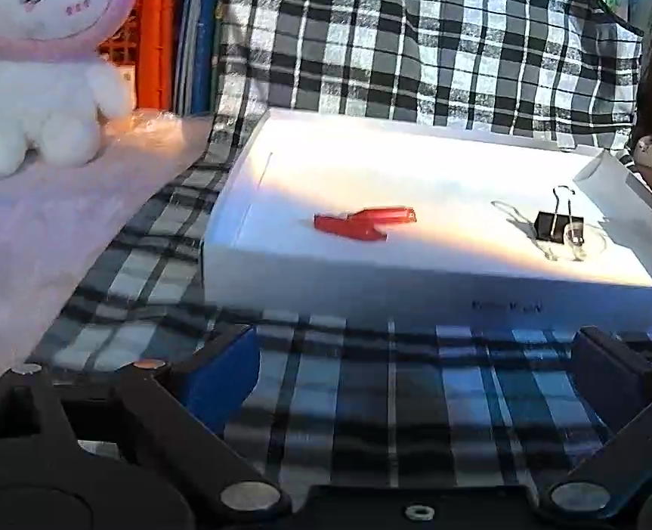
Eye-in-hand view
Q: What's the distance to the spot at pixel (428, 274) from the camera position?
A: From the viewpoint of this photo, the spot at pixel (428, 274) is 26.6 centimetres away.
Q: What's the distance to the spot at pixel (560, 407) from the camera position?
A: From the viewpoint of this photo, the spot at pixel (560, 407) is 23.0 centimetres away.
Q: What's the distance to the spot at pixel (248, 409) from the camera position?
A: From the viewpoint of this photo, the spot at pixel (248, 409) is 22.5 centimetres away.
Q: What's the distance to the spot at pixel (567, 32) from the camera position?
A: From the viewpoint of this photo, the spot at pixel (567, 32) is 46.4 centimetres away.
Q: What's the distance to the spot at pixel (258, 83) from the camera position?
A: From the viewpoint of this photo, the spot at pixel (258, 83) is 45.7 centimetres away.
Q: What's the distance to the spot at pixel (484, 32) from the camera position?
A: From the viewpoint of this photo, the spot at pixel (484, 32) is 45.6 centimetres away.
